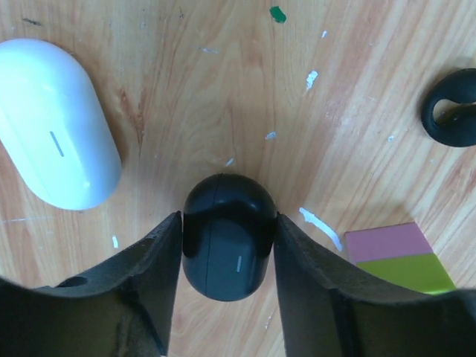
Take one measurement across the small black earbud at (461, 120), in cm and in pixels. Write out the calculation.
Actual size ≈ 2.6 cm
Opposite edges: (451, 74), (467, 146)
Size in pixels = √((467 − 451)² + (146 − 74)²) = 74 px
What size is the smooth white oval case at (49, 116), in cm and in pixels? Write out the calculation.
Actual size ≈ 6.6 cm
Opposite edges: (6, 40), (99, 204)
Size in pixels = √((99 − 6)² + (204 − 40)²) = 189 px
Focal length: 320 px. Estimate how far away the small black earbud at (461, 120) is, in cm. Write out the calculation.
Distance = focal length × actual size / size in pixels = 320 × 2.6 / 74 = 11.2 cm
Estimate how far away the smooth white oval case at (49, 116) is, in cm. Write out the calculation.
Distance = focal length × actual size / size in pixels = 320 × 6.6 / 189 = 11.2 cm
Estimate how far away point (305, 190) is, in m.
0.142
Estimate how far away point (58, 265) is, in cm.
18.4
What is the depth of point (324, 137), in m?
0.129
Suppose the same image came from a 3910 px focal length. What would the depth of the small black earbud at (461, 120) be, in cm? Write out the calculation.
Distance = focal length × actual size / size in pixels = 3910 × 2.6 / 74 = 137.4 cm
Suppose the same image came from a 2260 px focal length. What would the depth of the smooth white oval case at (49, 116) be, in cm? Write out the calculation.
Distance = focal length × actual size / size in pixels = 2260 × 6.6 / 189 = 78.9 cm
